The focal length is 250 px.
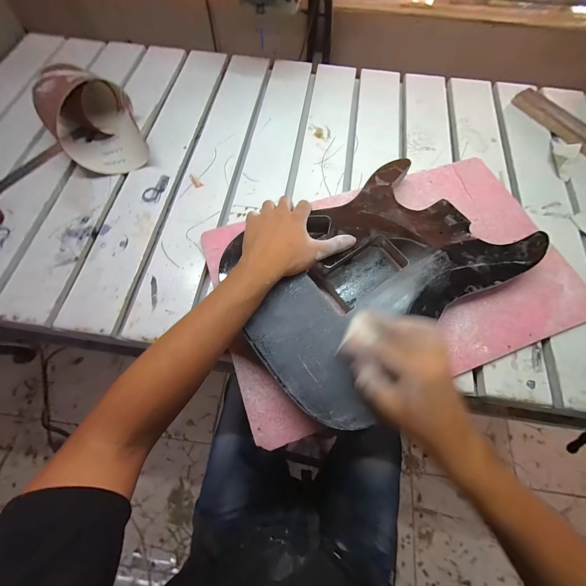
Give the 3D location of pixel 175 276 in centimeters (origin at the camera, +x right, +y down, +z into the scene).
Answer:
(-18.7, -2.6, 40.0)

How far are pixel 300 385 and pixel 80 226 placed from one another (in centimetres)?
45.1

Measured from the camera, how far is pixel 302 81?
57.4 centimetres

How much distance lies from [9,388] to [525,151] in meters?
1.89

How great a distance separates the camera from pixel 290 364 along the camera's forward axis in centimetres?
30.4

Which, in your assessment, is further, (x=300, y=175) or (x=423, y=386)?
(x=300, y=175)

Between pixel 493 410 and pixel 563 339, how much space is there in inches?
6.62

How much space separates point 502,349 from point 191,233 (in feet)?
1.67

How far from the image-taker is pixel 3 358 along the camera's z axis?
3.468 feet

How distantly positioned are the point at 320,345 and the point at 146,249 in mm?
326

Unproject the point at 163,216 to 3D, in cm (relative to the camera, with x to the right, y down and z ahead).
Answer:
(-22.8, -13.4, 44.4)

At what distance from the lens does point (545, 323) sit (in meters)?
0.37

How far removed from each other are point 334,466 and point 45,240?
2.266 ft

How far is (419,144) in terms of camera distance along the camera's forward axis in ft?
1.67

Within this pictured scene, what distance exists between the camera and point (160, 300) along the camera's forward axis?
0.38 m

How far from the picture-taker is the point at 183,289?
0.40 meters

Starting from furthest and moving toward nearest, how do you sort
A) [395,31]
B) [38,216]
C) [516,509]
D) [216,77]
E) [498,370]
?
[395,31] > [216,77] > [38,216] > [498,370] > [516,509]

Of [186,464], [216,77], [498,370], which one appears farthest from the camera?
[186,464]

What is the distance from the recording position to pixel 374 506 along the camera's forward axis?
49.9 centimetres

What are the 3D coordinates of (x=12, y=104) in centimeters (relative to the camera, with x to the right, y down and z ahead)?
(-59.8, -40.4, 53.8)

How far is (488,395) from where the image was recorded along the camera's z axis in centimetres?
34.7

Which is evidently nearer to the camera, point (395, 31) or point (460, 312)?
point (460, 312)
